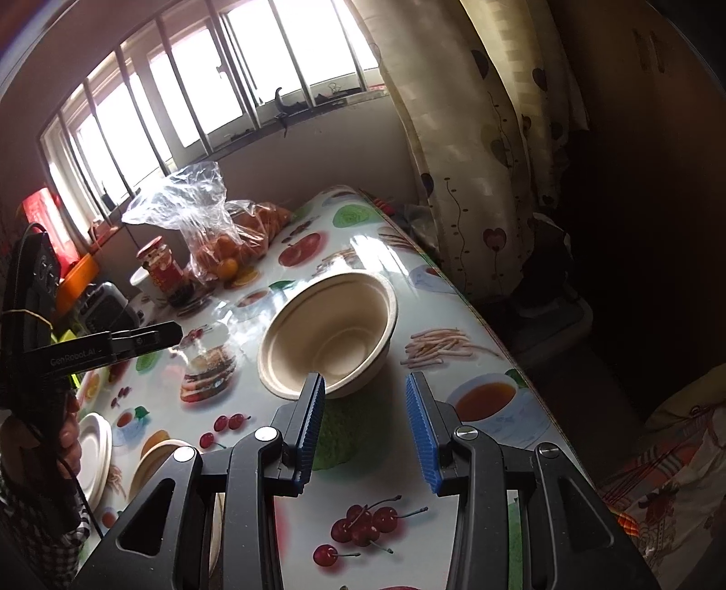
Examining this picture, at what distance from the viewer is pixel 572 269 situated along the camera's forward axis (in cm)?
52.8

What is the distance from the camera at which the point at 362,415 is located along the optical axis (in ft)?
0.689

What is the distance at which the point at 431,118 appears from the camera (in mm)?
368

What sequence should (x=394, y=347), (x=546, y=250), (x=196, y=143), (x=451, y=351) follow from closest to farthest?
1. (x=451, y=351)
2. (x=394, y=347)
3. (x=546, y=250)
4. (x=196, y=143)

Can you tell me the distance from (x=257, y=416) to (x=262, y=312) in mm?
160

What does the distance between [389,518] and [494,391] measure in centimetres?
11.8

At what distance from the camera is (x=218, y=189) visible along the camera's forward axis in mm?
480

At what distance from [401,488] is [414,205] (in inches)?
27.43

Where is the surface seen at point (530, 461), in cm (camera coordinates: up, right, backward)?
(-4.7, 5.2, -6.5)

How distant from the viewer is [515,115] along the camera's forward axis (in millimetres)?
347

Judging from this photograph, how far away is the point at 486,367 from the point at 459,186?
33.6cm

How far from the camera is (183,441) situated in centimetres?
21.5

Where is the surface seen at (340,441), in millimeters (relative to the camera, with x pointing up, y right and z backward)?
(-104, -18, -199)

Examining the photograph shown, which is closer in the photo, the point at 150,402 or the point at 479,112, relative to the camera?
the point at 150,402

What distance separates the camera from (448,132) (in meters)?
0.368

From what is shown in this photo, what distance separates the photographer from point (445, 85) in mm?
319

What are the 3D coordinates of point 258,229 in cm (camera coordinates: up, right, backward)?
(14.7, -19.7, -48.7)

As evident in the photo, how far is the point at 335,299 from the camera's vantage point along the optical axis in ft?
0.890

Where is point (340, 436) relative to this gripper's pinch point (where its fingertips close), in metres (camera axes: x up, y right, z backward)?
(-0.064, -0.018, -0.073)

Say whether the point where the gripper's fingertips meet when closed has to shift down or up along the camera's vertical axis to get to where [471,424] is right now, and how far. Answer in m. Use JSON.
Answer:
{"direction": "down", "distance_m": 0.045}

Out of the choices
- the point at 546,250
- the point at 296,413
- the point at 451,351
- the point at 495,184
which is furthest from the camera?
the point at 546,250

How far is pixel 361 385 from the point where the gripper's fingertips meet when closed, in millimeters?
81

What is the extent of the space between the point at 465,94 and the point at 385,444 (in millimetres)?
469

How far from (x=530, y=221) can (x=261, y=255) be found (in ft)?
1.705

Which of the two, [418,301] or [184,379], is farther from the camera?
[184,379]

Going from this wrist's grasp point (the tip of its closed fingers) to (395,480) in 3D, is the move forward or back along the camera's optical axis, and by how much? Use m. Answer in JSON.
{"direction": "forward", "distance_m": 0.035}

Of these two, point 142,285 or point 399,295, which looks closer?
point 399,295
